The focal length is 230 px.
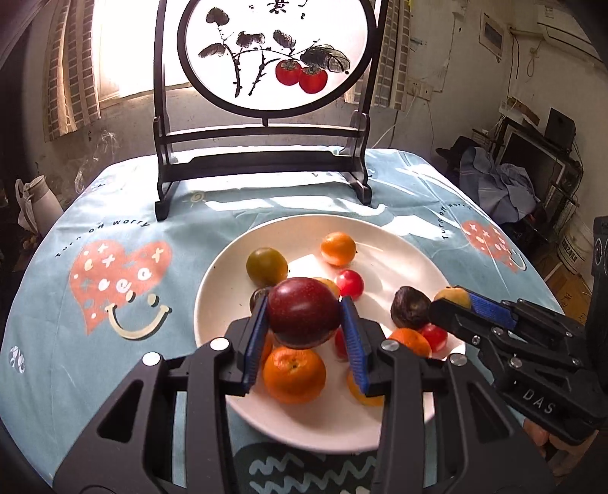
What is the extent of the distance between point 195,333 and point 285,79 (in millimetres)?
345

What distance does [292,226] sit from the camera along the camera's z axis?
10.94 inches

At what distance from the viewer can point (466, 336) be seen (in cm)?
9.8

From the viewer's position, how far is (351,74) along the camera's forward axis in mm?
281

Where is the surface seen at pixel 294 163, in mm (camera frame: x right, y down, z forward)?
(-17, -135, 394)

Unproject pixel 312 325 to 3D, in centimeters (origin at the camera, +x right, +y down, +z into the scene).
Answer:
(0.4, 3.8, 10.0)

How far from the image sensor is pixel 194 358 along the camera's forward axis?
6.7 centimetres

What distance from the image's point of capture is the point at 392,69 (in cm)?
69.4

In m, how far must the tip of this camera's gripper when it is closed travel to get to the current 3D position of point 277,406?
0.091

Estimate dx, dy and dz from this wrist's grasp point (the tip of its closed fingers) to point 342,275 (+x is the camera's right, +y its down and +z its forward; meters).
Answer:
(0.037, -0.002, 0.092)

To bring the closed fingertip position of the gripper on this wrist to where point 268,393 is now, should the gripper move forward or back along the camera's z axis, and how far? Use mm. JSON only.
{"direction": "forward", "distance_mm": 19}

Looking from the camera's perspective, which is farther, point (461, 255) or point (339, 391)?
point (461, 255)

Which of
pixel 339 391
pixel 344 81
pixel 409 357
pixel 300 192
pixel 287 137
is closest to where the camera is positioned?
pixel 409 357

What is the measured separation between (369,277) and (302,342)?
17.1cm

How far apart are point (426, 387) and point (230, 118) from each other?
1.010 meters

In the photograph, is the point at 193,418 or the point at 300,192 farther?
the point at 300,192

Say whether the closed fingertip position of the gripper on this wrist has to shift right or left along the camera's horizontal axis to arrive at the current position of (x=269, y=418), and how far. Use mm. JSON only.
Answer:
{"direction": "left", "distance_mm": 23}

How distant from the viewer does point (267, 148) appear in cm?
39.5

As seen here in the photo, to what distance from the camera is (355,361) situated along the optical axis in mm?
80

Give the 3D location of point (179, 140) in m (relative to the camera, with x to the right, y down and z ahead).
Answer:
(-0.196, -0.159, 0.305)

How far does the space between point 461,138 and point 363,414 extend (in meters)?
1.280

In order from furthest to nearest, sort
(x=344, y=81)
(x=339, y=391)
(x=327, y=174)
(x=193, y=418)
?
(x=327, y=174) > (x=344, y=81) > (x=339, y=391) > (x=193, y=418)

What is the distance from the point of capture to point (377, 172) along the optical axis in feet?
1.613

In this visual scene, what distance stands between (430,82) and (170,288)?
133.8cm

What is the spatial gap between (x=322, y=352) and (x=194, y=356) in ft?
0.456

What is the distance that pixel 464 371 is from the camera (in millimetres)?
56

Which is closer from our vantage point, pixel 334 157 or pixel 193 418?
pixel 193 418
